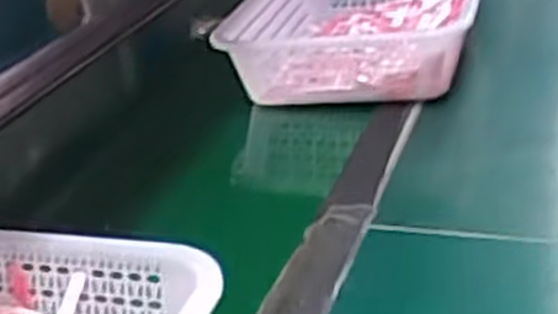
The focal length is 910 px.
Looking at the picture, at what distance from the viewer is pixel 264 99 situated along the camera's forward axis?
0.959 m

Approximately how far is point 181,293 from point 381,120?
1.368 feet

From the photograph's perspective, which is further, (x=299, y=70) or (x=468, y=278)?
(x=299, y=70)

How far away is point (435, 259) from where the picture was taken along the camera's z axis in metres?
0.656

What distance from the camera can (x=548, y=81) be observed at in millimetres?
1406

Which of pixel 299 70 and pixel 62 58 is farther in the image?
pixel 62 58

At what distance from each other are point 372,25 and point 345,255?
0.453 m

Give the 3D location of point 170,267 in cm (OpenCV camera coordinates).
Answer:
(-6.4, 6.6, 54.4)

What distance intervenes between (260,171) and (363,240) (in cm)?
30.3

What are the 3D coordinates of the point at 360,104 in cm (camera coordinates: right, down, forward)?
(8.4, -5.4, 92.9)

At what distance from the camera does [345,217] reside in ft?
2.355

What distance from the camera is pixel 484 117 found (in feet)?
4.592

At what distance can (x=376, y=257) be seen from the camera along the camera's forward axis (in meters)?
0.654

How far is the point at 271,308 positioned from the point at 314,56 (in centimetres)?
36.3

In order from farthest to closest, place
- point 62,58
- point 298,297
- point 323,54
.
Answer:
point 62,58 > point 323,54 > point 298,297

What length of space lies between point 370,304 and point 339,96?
0.361 m

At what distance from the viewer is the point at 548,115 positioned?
1448mm

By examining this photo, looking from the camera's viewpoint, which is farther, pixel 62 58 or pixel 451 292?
pixel 62 58

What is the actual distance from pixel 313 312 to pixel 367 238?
0.096 metres

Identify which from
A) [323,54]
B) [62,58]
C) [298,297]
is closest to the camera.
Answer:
[298,297]

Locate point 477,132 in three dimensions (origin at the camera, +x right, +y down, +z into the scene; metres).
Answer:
(0.309, -0.038, 1.408)

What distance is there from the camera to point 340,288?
62.5 cm

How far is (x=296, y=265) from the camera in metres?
0.655
